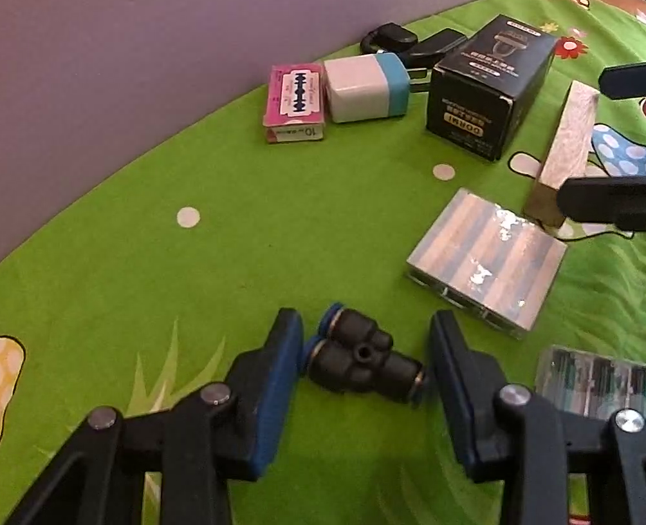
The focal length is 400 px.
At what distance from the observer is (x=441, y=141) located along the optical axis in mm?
175

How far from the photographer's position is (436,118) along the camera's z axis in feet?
0.552

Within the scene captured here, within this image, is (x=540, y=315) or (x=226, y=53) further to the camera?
(x=226, y=53)

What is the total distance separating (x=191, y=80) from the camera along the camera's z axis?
0.573ft

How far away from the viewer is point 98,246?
0.519ft

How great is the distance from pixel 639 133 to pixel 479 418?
0.205 m

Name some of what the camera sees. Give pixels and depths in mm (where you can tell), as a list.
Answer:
- striped flat box [487,257]: 132 mm
- clear plastic case [603,386]
- black Y-shaped tube fitting [361,363]: 117 mm
- block [567,144]: 145 mm

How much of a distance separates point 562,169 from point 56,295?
222 millimetres

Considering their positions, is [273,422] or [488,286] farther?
[488,286]

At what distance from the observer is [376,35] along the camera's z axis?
8.62 inches

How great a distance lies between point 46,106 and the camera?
0.429 ft

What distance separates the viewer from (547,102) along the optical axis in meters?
0.186

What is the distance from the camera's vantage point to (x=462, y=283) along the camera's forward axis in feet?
0.422

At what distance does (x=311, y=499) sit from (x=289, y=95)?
0.172m

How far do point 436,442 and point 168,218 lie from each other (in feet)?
0.446

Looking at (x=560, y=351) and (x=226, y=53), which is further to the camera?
(x=226, y=53)

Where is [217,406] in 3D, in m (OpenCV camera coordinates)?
(-0.023, 0.031, 0.079)

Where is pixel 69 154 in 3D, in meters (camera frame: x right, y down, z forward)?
(-0.120, -0.046, 0.154)
